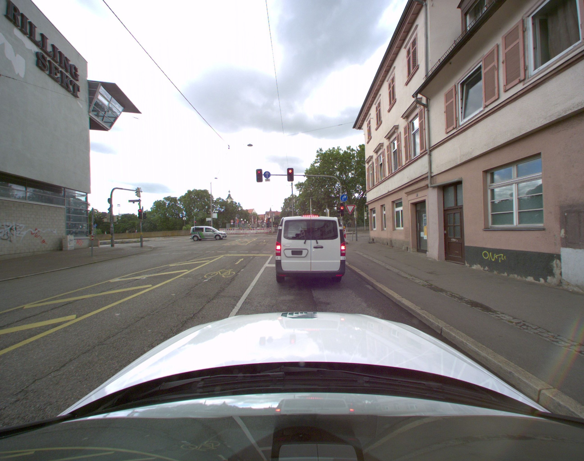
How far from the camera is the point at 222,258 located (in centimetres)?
1151

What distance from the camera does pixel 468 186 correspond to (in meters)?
7.34

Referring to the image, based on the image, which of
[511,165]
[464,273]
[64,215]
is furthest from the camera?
[64,215]

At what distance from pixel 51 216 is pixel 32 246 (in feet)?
8.85

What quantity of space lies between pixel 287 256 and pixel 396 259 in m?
6.76

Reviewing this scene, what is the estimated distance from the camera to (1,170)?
1205 cm

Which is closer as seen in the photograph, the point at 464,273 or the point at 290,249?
the point at 290,249

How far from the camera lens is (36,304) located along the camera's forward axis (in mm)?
4654

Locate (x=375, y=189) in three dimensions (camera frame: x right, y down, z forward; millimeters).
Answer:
(5781, -2840, 15971)

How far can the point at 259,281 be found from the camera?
668 centimetres

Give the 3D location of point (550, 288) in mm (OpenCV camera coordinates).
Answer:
(5828, 1333, 5005)

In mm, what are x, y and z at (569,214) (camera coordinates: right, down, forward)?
(5918, -314, 4733)

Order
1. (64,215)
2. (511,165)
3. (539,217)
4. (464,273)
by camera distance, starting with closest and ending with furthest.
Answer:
(539,217)
(511,165)
(464,273)
(64,215)

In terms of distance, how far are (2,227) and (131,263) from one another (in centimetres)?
1023

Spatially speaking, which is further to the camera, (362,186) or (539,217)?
(362,186)

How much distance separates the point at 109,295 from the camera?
518cm

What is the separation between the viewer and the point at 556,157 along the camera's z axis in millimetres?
4918

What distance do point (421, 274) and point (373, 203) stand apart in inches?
407

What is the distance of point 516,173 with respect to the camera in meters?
5.98

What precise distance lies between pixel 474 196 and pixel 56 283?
13327 millimetres

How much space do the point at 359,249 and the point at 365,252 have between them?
1.49 m

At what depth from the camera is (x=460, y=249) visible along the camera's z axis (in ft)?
26.6

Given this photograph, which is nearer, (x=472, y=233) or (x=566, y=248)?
(x=566, y=248)
